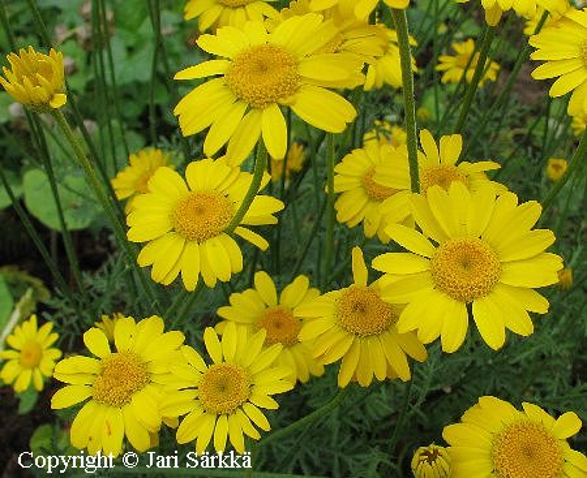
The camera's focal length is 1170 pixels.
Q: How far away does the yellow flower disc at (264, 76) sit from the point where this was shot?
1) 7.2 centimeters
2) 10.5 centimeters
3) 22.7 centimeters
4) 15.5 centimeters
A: 3
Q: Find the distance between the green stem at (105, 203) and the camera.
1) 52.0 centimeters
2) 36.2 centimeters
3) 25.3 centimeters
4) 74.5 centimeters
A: 3
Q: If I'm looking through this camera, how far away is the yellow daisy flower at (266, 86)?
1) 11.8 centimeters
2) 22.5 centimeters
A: 2
